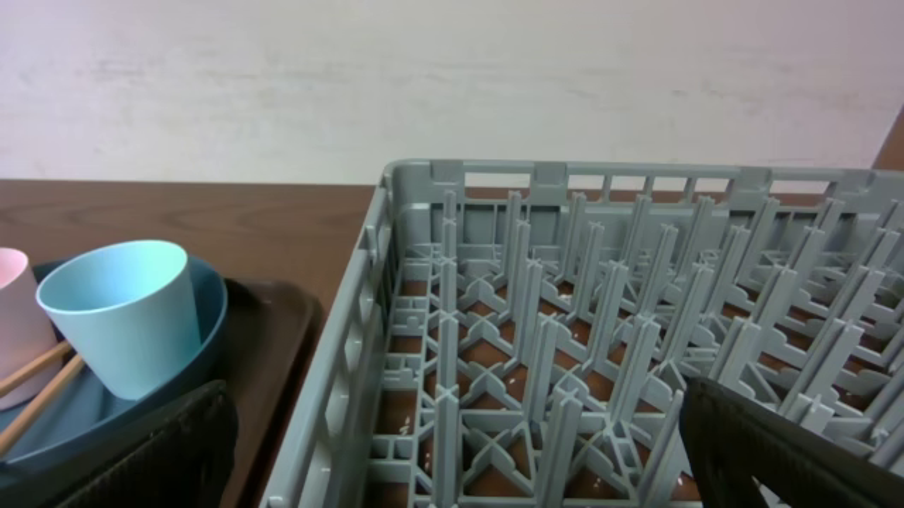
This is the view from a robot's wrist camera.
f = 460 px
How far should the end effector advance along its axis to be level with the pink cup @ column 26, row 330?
15.7 cm
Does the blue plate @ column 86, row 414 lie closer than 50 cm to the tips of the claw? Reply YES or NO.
YES
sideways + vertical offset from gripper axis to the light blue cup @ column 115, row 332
left 18.6 cm; down 7.5 cm
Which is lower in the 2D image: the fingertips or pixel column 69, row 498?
pixel column 69, row 498
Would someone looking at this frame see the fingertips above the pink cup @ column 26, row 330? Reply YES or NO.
NO
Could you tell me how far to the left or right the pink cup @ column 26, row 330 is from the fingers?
left 25.6 cm
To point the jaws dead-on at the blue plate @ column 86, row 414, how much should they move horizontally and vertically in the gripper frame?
left 22.7 cm; down 14.0 cm
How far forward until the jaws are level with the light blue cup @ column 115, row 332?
13.8 cm
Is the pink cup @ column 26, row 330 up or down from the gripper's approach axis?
down
